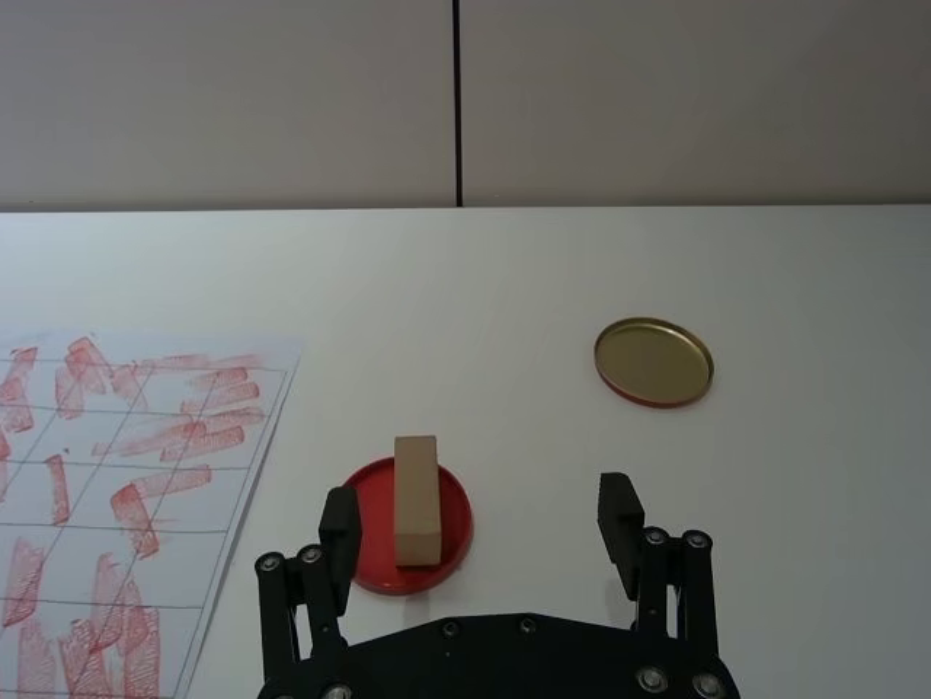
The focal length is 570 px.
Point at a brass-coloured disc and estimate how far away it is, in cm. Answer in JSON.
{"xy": [653, 363], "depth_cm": 32.8}
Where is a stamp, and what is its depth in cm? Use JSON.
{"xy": [418, 501], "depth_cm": 22.3}
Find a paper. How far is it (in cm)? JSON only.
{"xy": [130, 479], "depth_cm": 27.5}
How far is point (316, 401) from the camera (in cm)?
30.9
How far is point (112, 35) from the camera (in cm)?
36.0
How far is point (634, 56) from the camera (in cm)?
37.4
